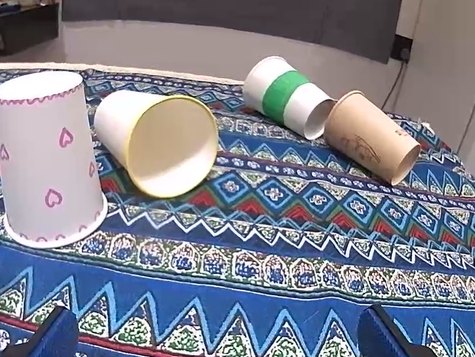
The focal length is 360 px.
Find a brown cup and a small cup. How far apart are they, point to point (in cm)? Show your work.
Brown cup: pixel (360, 132), depth ≈ 31.5 cm
Small cup: pixel (164, 139), depth ≈ 24.4 cm
Gap across the image ≈ 17.7 cm
Depth gap = 31.5 - 24.4 = 7.1 cm
Total distance = √(gap across the image² + depth gap²) = √(17.7² + 7.1²) = 19.1 cm
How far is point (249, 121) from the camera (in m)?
0.386
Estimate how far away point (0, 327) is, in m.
0.150
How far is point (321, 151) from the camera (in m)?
0.357
